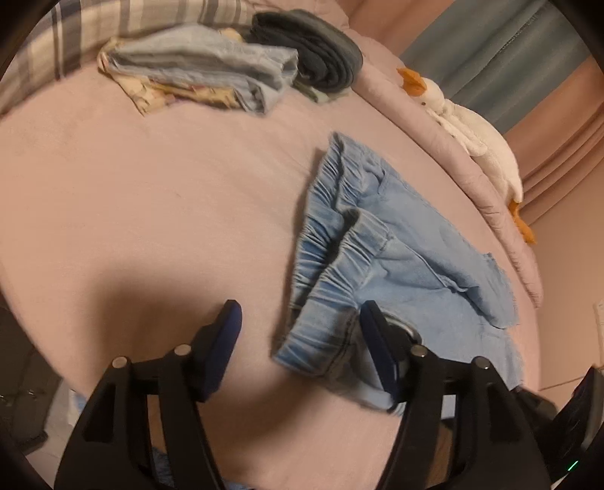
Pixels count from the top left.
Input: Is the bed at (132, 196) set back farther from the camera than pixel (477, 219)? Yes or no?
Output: No
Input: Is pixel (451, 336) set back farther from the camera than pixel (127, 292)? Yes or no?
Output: Yes
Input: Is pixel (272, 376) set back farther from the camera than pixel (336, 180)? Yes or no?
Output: No
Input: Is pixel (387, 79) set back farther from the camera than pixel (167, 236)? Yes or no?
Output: Yes
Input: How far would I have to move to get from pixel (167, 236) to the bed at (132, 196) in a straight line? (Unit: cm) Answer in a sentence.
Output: I'd say 4.4 cm.
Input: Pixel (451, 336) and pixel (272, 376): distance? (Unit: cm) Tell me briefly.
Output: 21.6 cm
